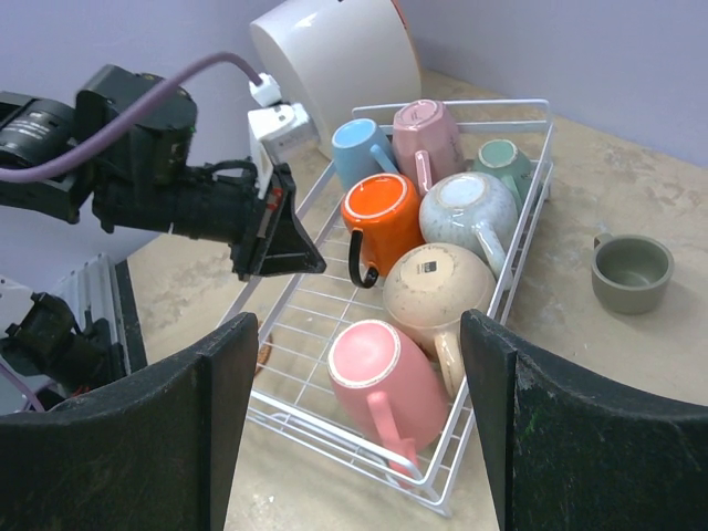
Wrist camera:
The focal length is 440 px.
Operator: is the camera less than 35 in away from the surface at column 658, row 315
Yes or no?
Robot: Yes.
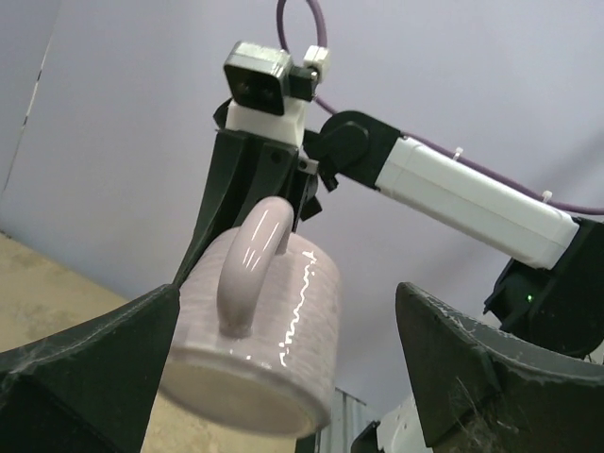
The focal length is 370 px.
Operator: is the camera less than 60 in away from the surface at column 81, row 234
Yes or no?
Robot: Yes.
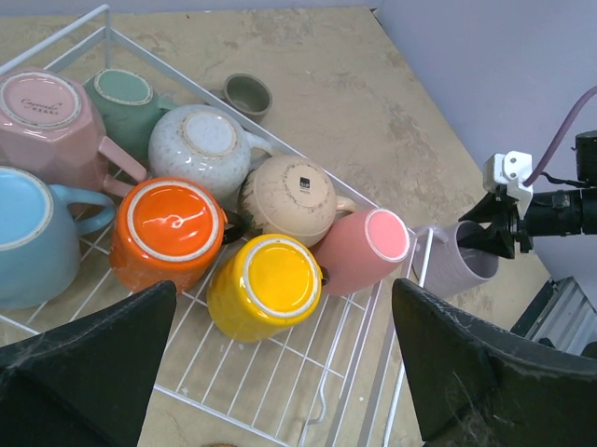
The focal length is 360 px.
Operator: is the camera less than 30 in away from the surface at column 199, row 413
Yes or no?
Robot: Yes.
